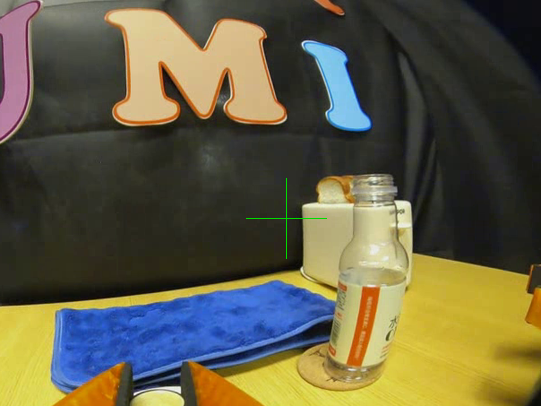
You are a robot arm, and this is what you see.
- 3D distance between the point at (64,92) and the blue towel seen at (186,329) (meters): 0.477
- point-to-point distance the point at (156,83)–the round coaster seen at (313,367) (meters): 0.543
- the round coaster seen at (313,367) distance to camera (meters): 0.231
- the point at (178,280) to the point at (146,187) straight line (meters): 0.203
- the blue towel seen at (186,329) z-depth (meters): 0.254
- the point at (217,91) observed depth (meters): 0.527
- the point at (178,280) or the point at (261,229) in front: point at (178,280)
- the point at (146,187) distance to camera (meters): 0.457
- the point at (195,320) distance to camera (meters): 0.276
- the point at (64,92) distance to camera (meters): 0.375
